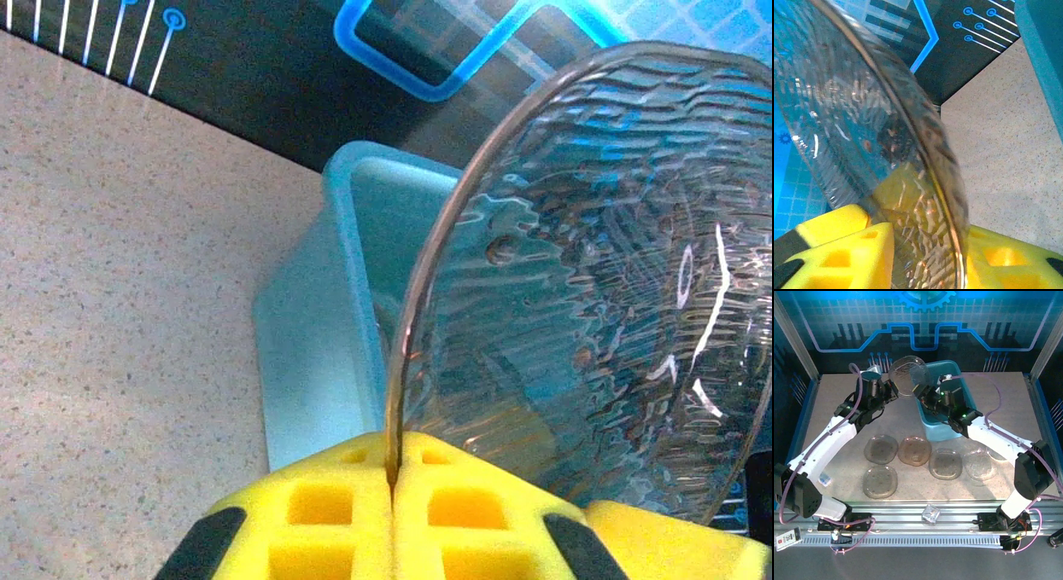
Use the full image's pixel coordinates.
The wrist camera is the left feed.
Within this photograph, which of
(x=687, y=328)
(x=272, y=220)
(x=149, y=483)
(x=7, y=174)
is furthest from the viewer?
(x=272, y=220)

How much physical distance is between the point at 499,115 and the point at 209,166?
293mm

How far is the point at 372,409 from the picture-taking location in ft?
0.759

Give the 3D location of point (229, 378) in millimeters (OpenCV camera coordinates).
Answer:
(-126, 72, 378)

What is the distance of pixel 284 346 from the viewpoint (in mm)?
344

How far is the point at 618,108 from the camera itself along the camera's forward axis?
0.330 ft

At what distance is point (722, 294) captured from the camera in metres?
0.143

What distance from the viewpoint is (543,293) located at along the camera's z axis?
0.113 metres

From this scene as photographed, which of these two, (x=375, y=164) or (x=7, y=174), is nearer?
(x=375, y=164)

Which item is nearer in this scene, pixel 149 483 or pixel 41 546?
pixel 41 546

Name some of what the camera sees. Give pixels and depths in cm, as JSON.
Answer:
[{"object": "bin", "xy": [308, 363], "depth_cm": 30.8}, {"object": "plate", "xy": [591, 278], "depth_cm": 12.0}]

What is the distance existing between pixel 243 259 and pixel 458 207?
0.387 m

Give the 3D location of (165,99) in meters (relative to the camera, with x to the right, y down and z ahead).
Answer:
(-0.214, -0.183, 0.451)

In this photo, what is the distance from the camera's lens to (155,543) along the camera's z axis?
11.98 inches

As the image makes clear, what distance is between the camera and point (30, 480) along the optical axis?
0.920ft

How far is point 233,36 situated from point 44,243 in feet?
0.747

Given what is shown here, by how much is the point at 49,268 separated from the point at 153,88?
20.6 cm

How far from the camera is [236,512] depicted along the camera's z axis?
2.48 inches
